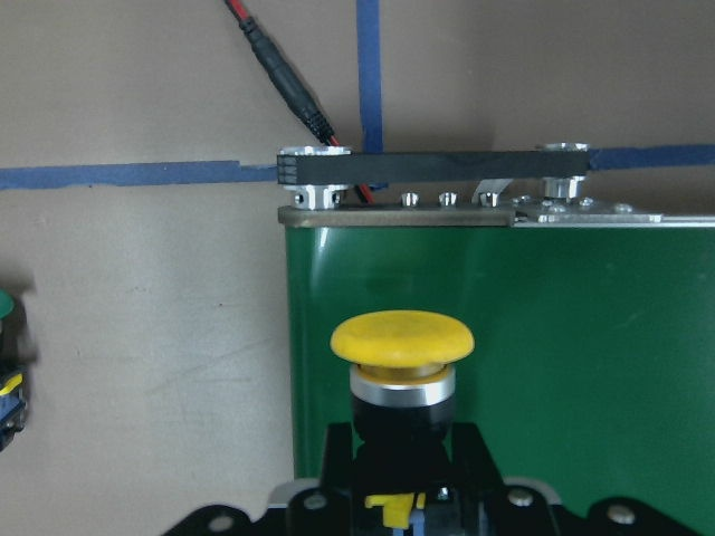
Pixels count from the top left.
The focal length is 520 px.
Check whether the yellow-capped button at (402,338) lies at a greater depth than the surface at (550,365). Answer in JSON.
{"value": false}
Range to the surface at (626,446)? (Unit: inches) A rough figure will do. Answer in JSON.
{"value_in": 8}
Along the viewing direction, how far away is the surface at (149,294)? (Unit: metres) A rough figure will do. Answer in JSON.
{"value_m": 0.25}
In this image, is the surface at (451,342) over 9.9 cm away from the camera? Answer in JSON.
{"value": true}
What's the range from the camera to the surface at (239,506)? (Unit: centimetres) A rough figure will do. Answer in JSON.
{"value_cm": 29}
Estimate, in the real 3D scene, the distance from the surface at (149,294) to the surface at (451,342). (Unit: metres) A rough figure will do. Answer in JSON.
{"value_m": 0.17}
